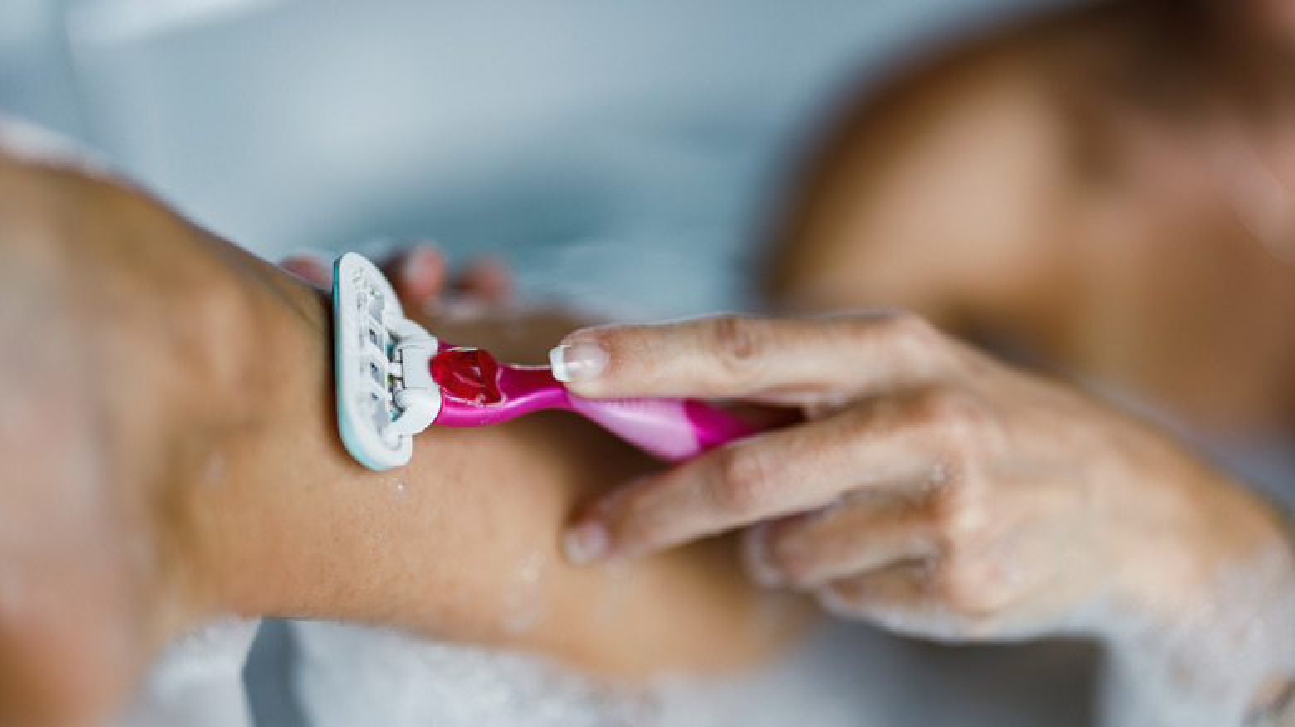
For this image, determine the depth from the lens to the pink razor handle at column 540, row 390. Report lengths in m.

0.335 metres.

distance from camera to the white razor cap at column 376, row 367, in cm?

31.3 centimetres.

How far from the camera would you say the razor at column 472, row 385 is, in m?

0.330 metres.

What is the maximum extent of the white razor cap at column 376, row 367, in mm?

40 millimetres.

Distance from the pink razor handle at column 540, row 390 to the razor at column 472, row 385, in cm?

1.4 centimetres.

